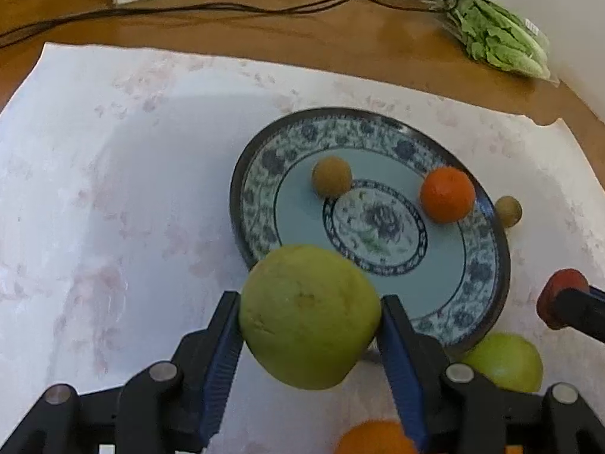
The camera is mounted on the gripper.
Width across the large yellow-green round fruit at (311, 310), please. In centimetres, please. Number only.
4.0
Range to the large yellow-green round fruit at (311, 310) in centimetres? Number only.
9.5
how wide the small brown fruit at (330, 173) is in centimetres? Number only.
2.3
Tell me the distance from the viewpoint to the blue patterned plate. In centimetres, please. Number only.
20.5
